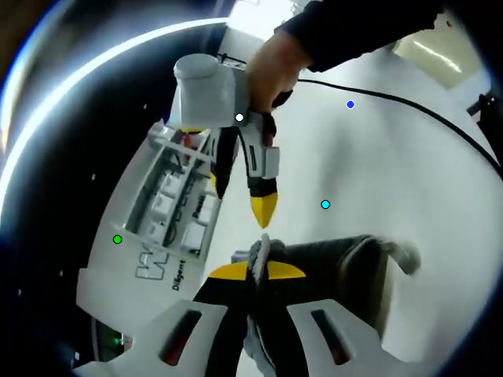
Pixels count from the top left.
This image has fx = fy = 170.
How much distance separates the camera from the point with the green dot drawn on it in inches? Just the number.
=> 76.4
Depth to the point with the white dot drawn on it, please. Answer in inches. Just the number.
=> 5.9
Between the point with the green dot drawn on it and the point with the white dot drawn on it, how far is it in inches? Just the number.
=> 118.6
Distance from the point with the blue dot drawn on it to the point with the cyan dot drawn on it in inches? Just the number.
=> 6.3
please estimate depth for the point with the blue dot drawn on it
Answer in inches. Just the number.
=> 7.8
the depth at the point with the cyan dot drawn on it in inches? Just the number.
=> 7.7
